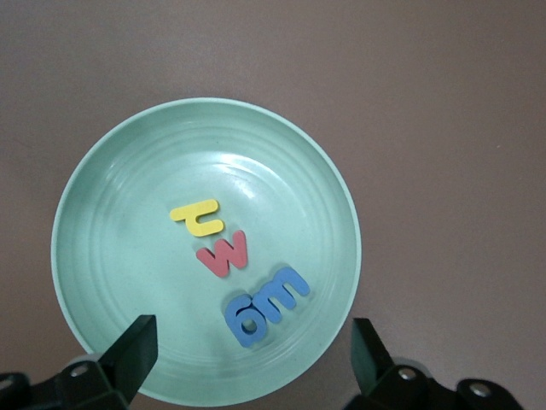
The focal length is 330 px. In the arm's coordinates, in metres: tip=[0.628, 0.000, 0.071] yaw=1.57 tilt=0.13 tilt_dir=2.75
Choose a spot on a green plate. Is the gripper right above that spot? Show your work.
Green plate: pixel (128, 213)
Spot straight below the gripper: (256, 300)
Error right in the picture ≈ -0.089 m
Error up in the picture ≈ 0.063 m
Picture right, in the arm's axes = (cos(yaw), sin(yaw)) = (cos(1.57), sin(1.57)) = (0.001, 1.000)
Picture up, in the arm's axes = (-sin(yaw), cos(yaw)) = (-1.000, 0.001)
Move = error right × picture right + error up × picture up = -0.089 × (0.001, 1.000) + 0.063 × (-1.000, 0.001) = (-0.063, -0.089) m
New position = tip + move = (0.628, 0.000) + (-0.063, -0.089) = (0.565, -0.089) m
Distance to move = √((-0.063)² + (-0.089)²) = 0.109 m
Lined up (within 0.02 m)? 0.109 ≥ 0.02, so no
